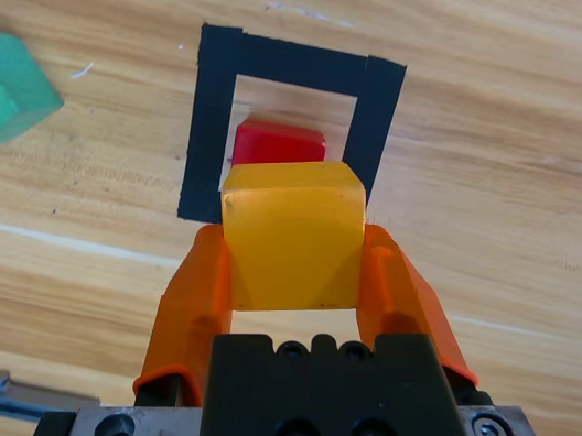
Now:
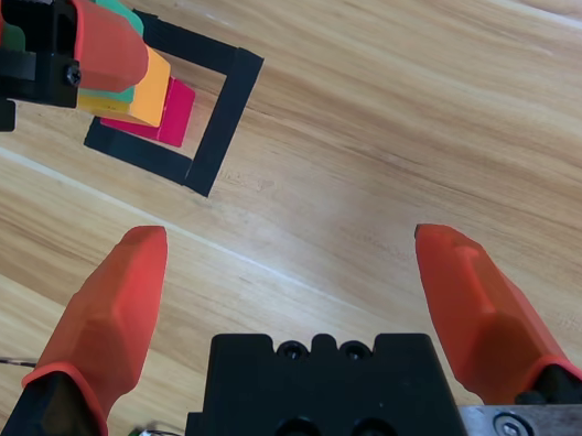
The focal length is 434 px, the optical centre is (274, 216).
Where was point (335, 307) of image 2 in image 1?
[517, 338]
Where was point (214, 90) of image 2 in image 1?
[342, 120]
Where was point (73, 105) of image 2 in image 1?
moved
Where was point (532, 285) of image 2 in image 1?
out of view
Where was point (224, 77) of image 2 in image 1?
[354, 100]
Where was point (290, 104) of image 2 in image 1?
[448, 121]
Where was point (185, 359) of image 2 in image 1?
hidden
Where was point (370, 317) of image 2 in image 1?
[558, 340]
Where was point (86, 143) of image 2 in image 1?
[181, 215]
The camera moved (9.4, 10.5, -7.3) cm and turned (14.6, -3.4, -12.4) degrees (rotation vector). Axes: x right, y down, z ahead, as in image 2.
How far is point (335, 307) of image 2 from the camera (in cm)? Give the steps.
In image 1: (517, 338)
Lens distortion: small
Corrected for the turn = (517, 338) rotated by (-14.6, 3.4, 12.4) degrees = (537, 541)
Shift in y = 541 - 307 = 234 px
Pixels from centre = 541 - 216 = 325 px
Depth = (focal length * move down - pixels from centre * move ahead) / shift = (434 * 10.5 - 325 * (-7.3)) / 234 = (4557 - (-2372.5)) / 234 = 6929.5 / 234 = 29.6 cm
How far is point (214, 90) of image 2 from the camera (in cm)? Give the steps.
In image 1: (342, 120)
Lens distortion: small
Corrected for the turn = (342, 120) rotated by (-14.6, 3.4, 12.4) degrees = (374, 250)
Shift in x = 374 - 214 = 160 px
Pixels from centre = 374 - 274 = 100 px
Depth = (focal length * move right - pixels from centre * move ahead) / shift = (434 * 9.4 - 100 * (-7.3)) / 160 = (4079.6 - (-730)) / 160 = 4809.6 / 160 = 30.1 cm
